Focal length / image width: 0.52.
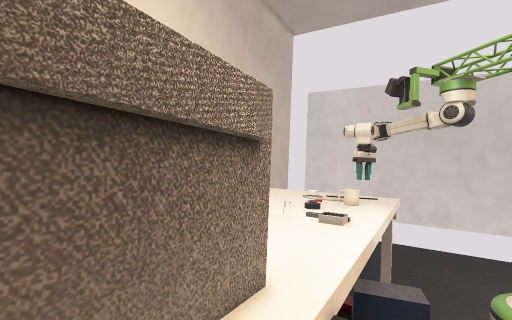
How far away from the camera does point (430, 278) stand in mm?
2473

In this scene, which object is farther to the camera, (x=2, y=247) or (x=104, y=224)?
(x=104, y=224)

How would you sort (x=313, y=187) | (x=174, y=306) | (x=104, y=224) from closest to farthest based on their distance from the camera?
(x=104, y=224) → (x=174, y=306) → (x=313, y=187)

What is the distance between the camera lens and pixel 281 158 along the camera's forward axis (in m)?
3.395

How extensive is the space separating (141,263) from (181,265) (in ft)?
0.172

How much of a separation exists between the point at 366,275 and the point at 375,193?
3307mm

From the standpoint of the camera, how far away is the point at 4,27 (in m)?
0.147

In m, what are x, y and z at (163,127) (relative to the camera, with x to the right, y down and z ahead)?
(-0.090, -0.032, 0.265)

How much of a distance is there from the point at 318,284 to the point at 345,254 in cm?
20.6

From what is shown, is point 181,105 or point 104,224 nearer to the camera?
point 104,224

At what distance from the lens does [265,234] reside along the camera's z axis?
0.449 meters

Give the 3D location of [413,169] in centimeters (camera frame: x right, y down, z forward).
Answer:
(297.8, 18.0, 513.7)

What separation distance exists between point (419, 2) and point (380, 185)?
345.9 centimetres

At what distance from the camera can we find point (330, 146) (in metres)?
5.961

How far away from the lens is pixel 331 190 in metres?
5.905

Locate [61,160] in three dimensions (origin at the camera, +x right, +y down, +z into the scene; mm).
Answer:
(-136, 0, 190)

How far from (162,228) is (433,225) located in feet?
19.146

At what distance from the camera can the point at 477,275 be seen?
8.531 feet

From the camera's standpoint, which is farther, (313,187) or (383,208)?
(313,187)

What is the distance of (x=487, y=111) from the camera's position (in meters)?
4.621

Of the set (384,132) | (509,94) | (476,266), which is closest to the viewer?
(384,132)

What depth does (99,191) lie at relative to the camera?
21.3cm

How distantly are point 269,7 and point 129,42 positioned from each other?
3238 mm
